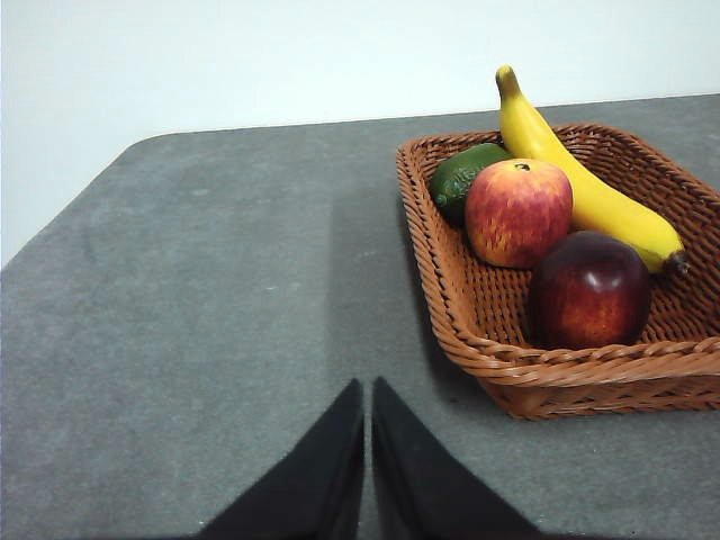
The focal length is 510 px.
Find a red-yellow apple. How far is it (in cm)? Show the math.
Position in the image: (519, 207)
Opposite edges: (518, 159), (518, 267)
Size in pixels = 267 - 159 = 108 px
Physical size ≈ 7.2 cm
Distance from the camera = focal length · physical size / size in pixels = 510 · 7.2 / 108 = 34.0 cm
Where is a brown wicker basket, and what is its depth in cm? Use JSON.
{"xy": [666, 371], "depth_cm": 20.4}
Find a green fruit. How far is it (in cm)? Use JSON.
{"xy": [453, 177], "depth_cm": 38.5}
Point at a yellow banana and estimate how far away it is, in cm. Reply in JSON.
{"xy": [601, 208], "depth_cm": 34.6}
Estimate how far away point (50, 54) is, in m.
0.632
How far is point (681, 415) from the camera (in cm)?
25.7
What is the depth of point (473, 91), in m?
0.684
